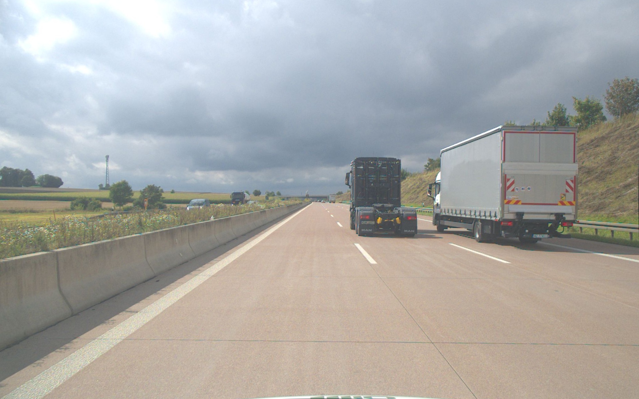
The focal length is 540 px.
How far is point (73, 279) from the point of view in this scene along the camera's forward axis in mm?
7229

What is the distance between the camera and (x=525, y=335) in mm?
6182

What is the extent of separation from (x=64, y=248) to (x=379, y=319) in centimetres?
442

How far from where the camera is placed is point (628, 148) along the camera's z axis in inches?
1555

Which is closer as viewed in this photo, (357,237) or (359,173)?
(357,237)

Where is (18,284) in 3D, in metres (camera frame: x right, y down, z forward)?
(-3.39, 0.94, 5.94)

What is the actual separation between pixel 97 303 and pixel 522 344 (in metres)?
5.64

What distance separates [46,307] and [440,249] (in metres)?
13.0

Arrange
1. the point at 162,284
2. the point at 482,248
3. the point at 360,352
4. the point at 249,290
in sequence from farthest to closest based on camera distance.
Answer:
the point at 482,248, the point at 162,284, the point at 249,290, the point at 360,352

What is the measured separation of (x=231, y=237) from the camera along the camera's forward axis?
19.6 meters

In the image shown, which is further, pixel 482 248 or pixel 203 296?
pixel 482 248

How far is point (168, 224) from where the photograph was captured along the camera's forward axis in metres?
12.7

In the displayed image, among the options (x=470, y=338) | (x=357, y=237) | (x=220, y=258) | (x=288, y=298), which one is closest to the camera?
(x=470, y=338)

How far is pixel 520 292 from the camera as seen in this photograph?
9.21 meters

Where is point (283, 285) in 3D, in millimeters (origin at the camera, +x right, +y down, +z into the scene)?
(-733, 1518, 9561)

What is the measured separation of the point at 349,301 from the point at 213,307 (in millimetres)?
2073

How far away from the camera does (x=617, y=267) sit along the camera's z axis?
13.0 m

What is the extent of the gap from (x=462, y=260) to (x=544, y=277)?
10.4ft

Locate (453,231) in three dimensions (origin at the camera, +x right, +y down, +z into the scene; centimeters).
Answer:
(643, 169, 2681)

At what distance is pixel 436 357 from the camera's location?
5.29m

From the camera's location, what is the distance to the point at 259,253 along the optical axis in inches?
604

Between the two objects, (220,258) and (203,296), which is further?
(220,258)

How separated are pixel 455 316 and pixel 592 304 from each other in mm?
2458
